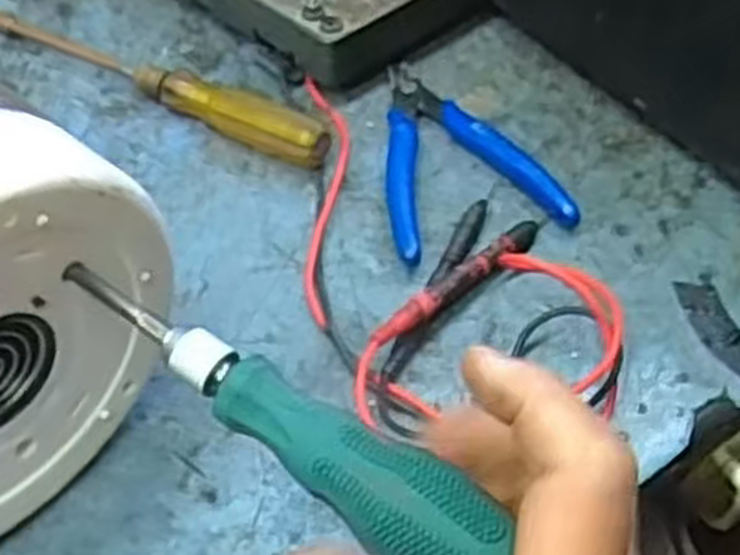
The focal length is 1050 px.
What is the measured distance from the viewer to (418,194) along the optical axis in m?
0.472

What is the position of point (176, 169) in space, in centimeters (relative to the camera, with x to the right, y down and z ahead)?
(-8.9, -5.0, 48.6)

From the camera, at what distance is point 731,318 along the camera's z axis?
16.89 inches

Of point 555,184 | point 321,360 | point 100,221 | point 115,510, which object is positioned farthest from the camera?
point 555,184

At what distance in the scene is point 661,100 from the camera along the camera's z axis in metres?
0.480

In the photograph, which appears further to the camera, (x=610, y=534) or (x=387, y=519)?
(x=387, y=519)

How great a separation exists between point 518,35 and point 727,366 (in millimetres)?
216

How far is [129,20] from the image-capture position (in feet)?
1.839

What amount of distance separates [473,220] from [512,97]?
0.087 m

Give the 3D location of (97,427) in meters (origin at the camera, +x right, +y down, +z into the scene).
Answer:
(-0.097, 0.054, 0.378)

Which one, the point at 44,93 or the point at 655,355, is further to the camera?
the point at 44,93

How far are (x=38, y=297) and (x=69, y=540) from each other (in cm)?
10.1

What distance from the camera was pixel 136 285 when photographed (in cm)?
35.4

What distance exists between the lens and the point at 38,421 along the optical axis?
1.166 feet

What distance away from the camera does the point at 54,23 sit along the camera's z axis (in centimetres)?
56.1

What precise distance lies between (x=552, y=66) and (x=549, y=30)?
19 mm

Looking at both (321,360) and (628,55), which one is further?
(628,55)

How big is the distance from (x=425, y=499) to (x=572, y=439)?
0.046 meters

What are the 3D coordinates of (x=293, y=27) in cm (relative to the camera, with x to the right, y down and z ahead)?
(-3.6, -11.7, 49.2)

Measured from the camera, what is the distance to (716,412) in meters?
0.403

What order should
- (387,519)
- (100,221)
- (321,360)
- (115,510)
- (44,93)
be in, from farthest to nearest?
(44,93) > (321,360) > (115,510) > (100,221) > (387,519)

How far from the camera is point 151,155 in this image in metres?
0.491

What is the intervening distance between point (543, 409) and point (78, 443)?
193mm
